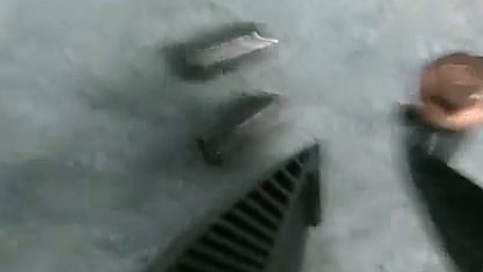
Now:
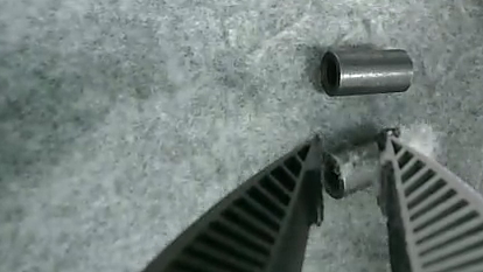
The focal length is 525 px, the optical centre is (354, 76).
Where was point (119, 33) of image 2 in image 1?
out of view
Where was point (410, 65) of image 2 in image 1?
[270, 35]
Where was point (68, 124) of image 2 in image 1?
out of view
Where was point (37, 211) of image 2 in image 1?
out of view
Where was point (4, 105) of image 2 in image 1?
out of view
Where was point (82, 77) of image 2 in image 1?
out of view
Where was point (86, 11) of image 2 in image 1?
out of view
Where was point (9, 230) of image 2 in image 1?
out of view
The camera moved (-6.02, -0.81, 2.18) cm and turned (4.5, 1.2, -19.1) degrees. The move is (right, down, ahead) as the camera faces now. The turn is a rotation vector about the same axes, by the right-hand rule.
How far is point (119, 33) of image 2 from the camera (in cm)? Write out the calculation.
Match in image 1: out of view, so can't triangulate
Depth ≈ 17.8 cm
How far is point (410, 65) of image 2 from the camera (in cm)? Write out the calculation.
Match in image 1: (270, 35)
Lens distortion: small
With the camera's turn undone = (270, 35) rotated by (-4.5, -1.2, 19.1) degrees = (271, 49)
Shift in x = 271 - 410 = -139 px
Pixels from centre = 271 - 354 = -83 px
Depth = (focal length × move right - pixels from centre × move ahead) / shift = (525 × (-6.02) - (-83) × 2.18) / (-139) = (-3160.5 - (-180.94)) / (-139) = -2979.56 / (-139) = 21.4 cm
